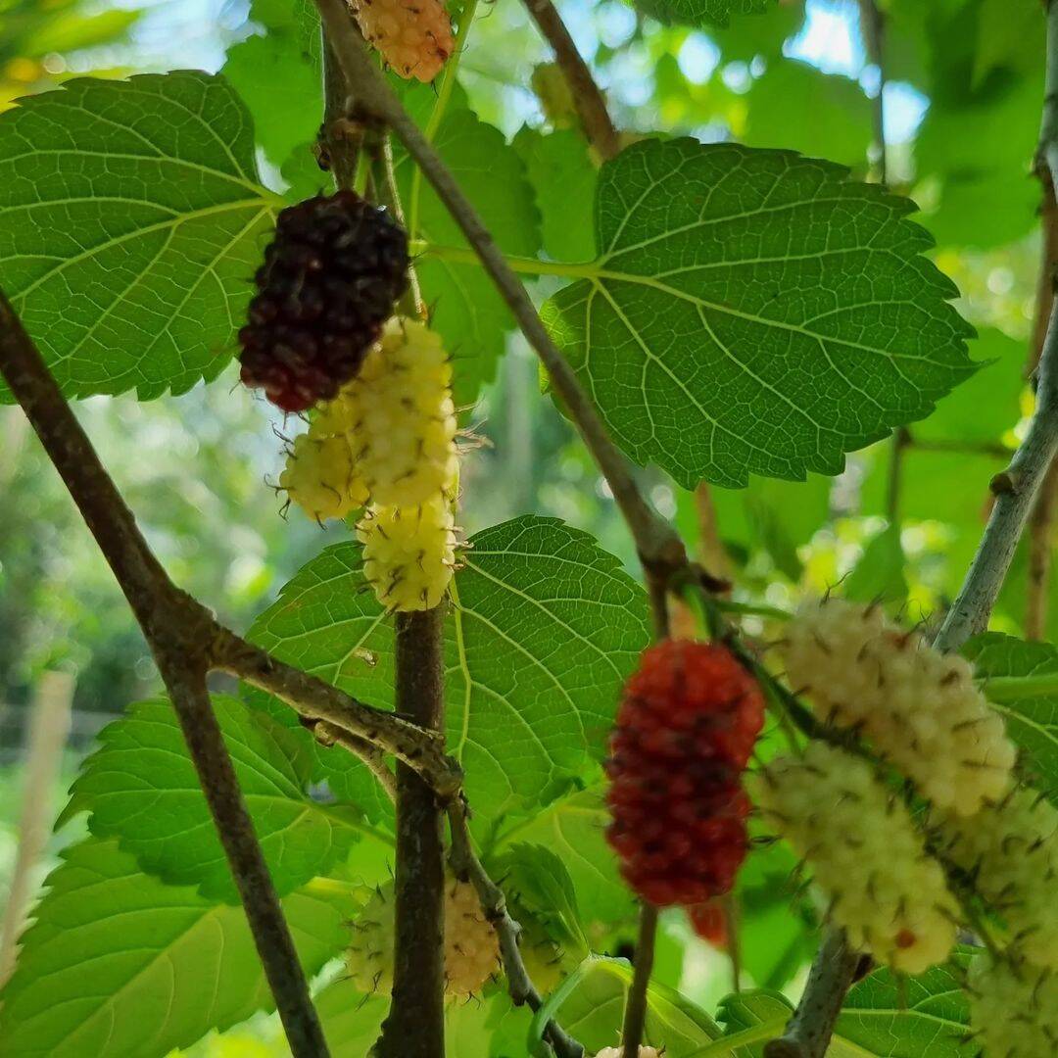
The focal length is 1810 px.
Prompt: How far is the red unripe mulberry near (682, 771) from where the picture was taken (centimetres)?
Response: 16.2 cm

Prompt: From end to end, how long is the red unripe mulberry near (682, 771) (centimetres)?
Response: 2.3 cm

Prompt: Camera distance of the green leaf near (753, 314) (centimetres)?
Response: 24.2 cm

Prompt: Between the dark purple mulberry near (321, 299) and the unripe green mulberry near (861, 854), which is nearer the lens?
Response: the unripe green mulberry

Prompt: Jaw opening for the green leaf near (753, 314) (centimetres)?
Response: 4.5 cm

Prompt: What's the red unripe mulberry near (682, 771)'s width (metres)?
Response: 0.012 m

